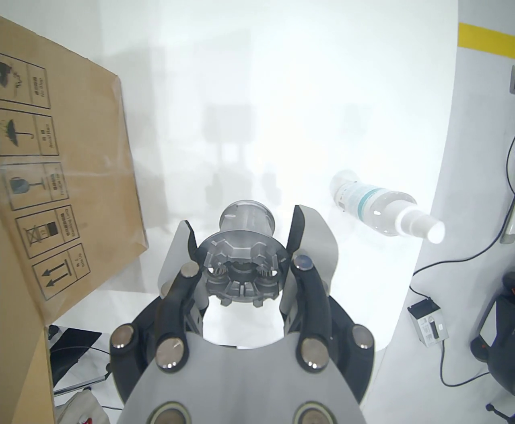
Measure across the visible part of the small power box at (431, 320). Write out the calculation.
Physical span: about 14.1 cm
Endpoints: (414, 327), (442, 316)
Span in pixels = sqrt((442 - 414)^2 + (327 - 316)^2) = 30 px
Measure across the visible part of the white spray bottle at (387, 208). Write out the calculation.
Physical span: about 4.1 cm
Endpoints: (378, 232), (394, 190)
Span in pixels = sqrt((394 - 378)^2 + (232 - 190)^2) = 45 px
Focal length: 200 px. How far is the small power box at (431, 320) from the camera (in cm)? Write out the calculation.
Distance from the camera = focal length * physical span / span in pixels = 200 * 14.1 / 30 = 94.0 cm
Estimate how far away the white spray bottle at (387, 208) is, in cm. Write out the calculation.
Distance from the camera = focal length * physical span / span in pixels = 200 * 4.1 / 45 = 18.2 cm
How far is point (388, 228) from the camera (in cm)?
16.1
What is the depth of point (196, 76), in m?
0.232
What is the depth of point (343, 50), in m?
0.211
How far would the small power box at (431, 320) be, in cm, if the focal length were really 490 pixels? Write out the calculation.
Distance from the camera = focal length * physical span / span in pixels = 490 * 14.1 / 30 = 230.3 cm
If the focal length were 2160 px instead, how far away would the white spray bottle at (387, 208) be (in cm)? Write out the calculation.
Distance from the camera = focal length * physical span / span in pixels = 2160 * 4.1 / 45 = 196.8 cm
